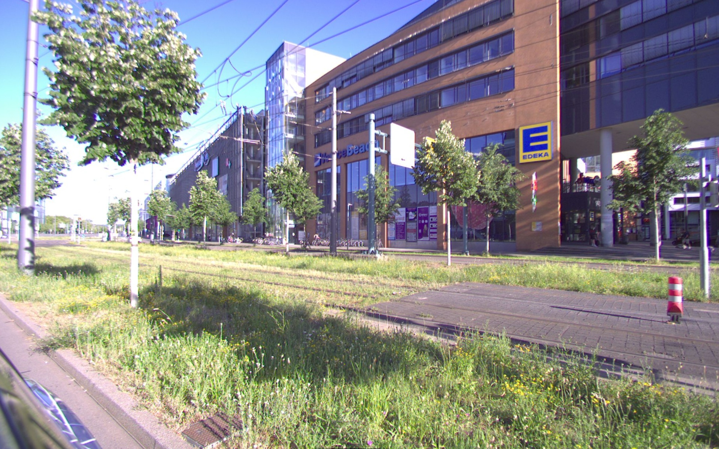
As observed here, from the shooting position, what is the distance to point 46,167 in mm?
14488

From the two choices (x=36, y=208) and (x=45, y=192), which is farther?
(x=45, y=192)

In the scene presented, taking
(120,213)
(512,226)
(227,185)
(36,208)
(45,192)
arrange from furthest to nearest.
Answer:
(227,185) > (120,213) > (512,226) > (45,192) > (36,208)

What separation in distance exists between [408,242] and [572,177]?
19804mm

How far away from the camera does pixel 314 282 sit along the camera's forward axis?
12.9 metres

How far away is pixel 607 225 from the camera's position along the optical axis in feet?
98.0

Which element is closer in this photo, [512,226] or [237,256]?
[237,256]

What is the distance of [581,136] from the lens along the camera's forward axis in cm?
3270

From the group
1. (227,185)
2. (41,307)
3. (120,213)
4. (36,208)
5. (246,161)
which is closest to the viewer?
(41,307)

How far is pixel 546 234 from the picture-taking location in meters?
30.1

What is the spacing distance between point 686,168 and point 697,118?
11.8 metres

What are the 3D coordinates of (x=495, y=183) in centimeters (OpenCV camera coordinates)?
(1033, -283, 2732)

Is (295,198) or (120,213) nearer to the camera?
(295,198)

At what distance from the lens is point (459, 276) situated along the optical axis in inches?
513

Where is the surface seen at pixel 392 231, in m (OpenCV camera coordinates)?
(4.26, 0.91, 41.56)

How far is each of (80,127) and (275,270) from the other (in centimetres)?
1150

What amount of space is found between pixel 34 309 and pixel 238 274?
8683 millimetres

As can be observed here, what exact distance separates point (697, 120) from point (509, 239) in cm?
1636

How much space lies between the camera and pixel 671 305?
8331mm

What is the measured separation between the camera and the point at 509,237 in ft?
121

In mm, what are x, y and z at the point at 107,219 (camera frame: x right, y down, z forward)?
(-35742, -613, 54229)

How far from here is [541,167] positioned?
30544 millimetres

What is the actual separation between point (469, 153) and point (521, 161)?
18283 millimetres
